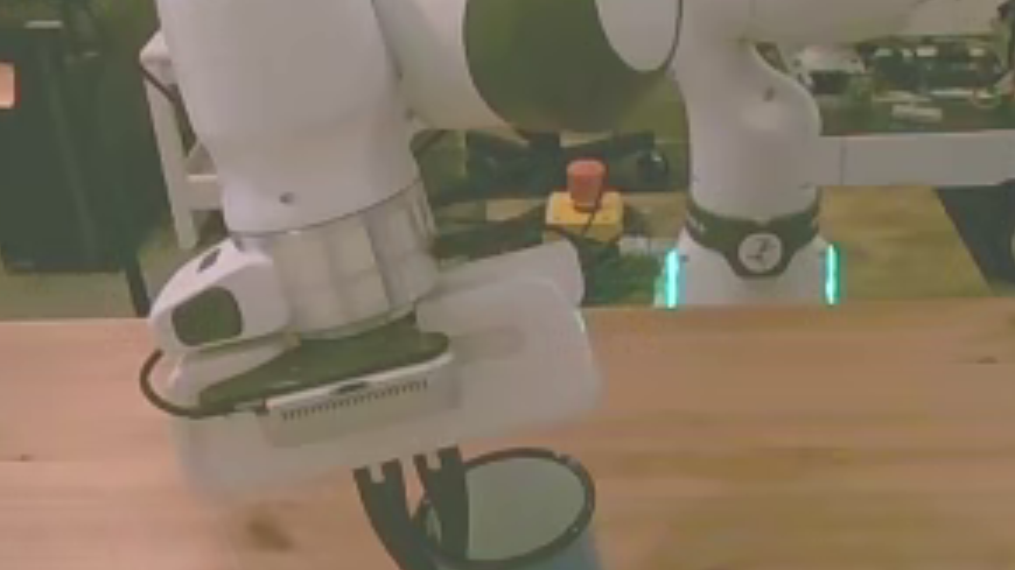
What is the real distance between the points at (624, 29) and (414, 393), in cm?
18.9
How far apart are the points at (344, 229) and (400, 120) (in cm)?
7.2
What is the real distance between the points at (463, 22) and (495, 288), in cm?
11.5
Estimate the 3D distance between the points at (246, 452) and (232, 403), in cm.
2.4
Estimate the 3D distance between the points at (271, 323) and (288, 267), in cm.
2.8
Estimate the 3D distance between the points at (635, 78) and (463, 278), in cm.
11.6
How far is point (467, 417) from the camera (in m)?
0.637
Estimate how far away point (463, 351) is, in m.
0.626
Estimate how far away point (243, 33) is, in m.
0.536
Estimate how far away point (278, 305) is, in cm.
58.7
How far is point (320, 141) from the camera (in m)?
0.560
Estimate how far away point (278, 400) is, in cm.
63.0
